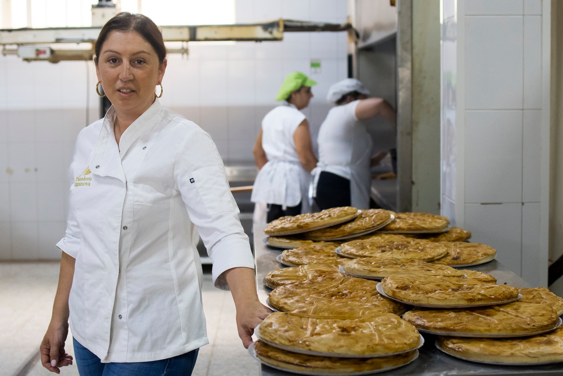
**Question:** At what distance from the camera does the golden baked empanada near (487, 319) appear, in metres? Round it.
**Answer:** Somewhere near 1.82 metres.

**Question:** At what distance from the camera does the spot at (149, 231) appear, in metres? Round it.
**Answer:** Somewhere near 2.00 metres.

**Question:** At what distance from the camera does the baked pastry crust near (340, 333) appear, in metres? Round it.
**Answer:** Somewhere near 1.71 metres.

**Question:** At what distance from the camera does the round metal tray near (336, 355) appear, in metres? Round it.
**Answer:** Somewhere near 1.67 metres.

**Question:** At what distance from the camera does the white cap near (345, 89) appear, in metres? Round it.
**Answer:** Somewhere near 4.86 metres.

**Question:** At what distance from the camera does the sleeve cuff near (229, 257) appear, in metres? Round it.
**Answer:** Somewhere near 1.89 metres.

